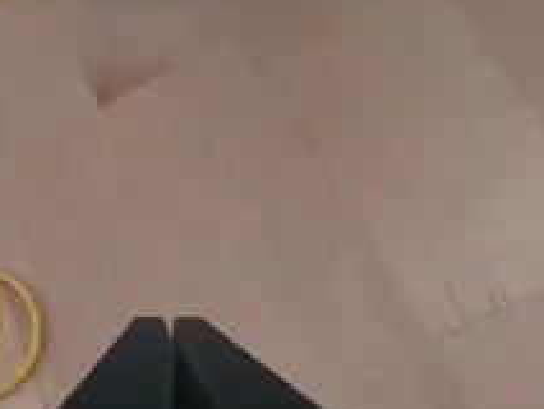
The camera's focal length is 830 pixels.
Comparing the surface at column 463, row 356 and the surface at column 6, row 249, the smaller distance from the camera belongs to the surface at column 463, row 356.
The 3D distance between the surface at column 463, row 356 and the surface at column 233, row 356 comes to 11.4 centimetres.
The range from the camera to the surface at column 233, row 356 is 9.3 centimetres.
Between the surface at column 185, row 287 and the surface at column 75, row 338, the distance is 3.3 centimetres.
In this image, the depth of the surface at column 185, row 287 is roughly 21.4 centimetres.
